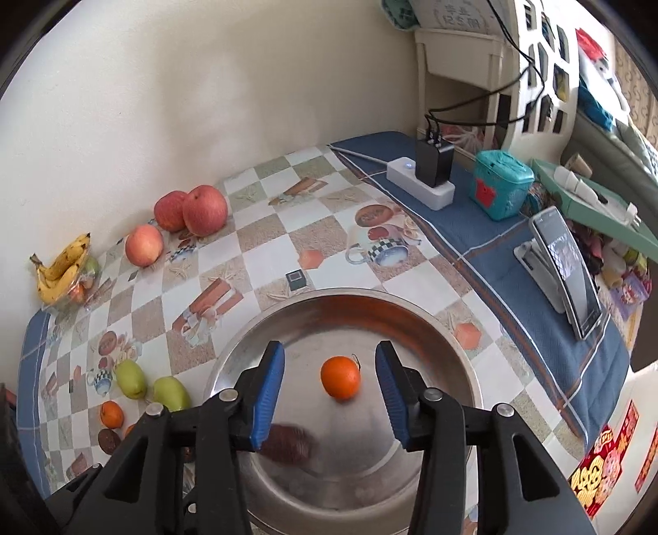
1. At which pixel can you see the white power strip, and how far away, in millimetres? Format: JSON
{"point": [416, 184], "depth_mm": 341}
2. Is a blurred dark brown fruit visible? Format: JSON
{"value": true}
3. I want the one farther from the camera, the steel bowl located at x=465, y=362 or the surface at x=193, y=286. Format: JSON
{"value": "surface at x=193, y=286"}
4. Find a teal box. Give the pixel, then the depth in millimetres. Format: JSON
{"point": [500, 189], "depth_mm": 274}
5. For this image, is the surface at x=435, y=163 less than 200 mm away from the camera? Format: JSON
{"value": false}
